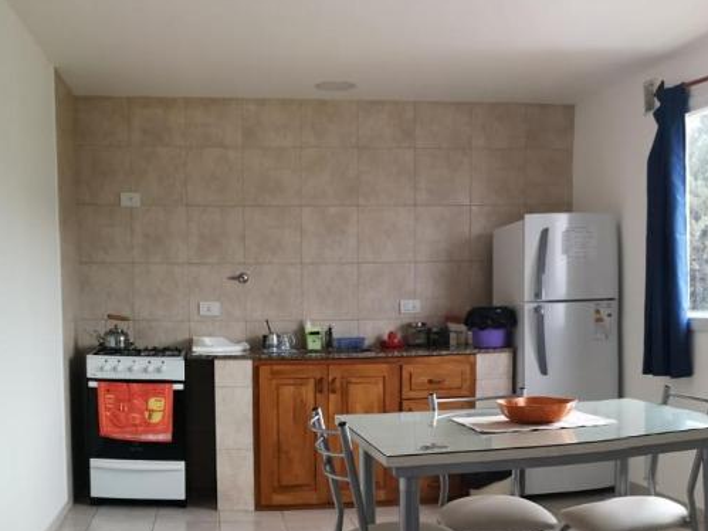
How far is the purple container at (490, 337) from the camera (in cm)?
561.3
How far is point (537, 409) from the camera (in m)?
3.039
